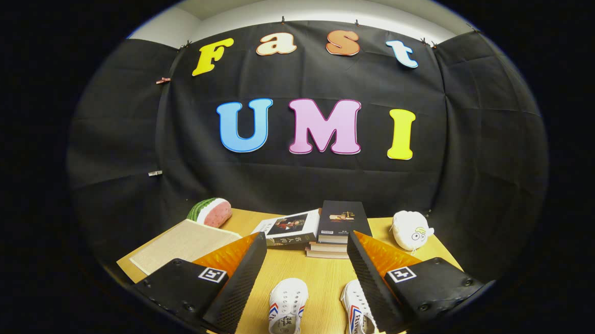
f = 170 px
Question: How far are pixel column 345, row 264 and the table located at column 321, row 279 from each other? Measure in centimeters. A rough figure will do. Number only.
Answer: 10

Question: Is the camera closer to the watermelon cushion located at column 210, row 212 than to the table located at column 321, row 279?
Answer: no

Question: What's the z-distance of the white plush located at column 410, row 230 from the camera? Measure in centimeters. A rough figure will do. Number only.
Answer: 42

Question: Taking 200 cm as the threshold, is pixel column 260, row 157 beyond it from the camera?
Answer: no

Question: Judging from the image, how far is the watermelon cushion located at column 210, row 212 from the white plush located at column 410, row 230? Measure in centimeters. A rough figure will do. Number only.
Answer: 76

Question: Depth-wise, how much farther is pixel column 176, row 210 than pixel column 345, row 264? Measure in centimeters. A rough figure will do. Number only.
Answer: 50

